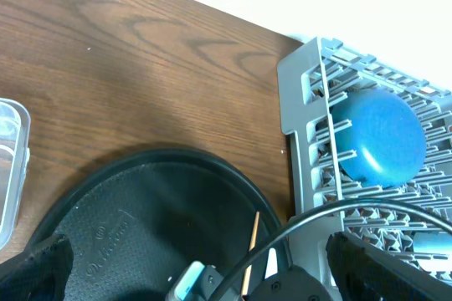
Camera-to-chopstick range (centimetres)? Round it.
Roughly 42 centimetres.
Before grasping the chopstick, should you move the gripper right?
Yes.
